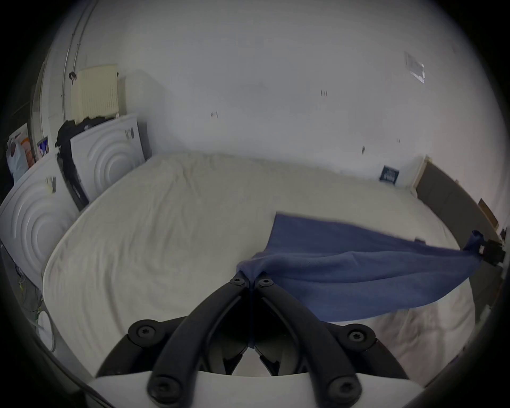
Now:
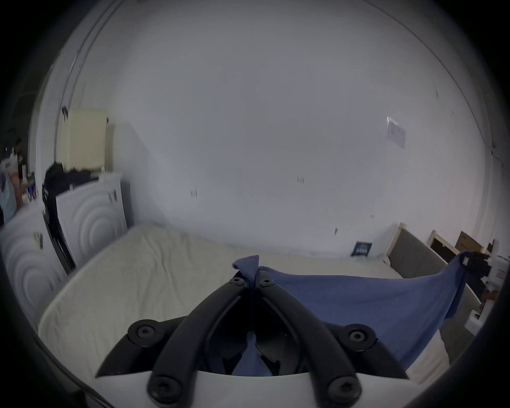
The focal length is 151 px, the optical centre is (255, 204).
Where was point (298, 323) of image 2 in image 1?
on the gripper
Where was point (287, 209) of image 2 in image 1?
[313, 121]
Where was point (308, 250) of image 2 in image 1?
[336, 169]
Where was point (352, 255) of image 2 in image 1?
[380, 179]
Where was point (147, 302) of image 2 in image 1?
[166, 208]
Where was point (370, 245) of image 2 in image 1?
[397, 173]
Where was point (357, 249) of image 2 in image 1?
[385, 175]
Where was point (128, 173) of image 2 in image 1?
[144, 112]
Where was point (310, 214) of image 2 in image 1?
[337, 127]
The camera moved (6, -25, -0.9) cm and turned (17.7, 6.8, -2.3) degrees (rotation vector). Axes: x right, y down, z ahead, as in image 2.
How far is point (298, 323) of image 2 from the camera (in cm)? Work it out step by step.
Match in image 1: it moves with the camera, so can't triangulate
Depth by eye ≈ 5.0 cm
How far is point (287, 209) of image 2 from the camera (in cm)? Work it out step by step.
Match in image 1: (313, 121)
Lens distortion: too large to triangulate
Depth by eye ≈ 92.0 cm
